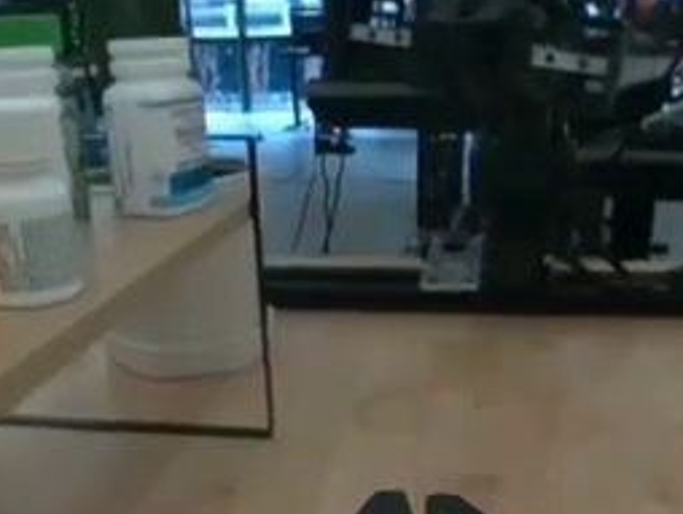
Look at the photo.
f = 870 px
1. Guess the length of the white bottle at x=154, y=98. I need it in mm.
Roughly 82 mm at its longest.
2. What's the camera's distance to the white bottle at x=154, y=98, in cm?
Depth: 41.2 cm.
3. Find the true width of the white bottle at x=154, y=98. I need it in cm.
Probably around 4.8 cm.
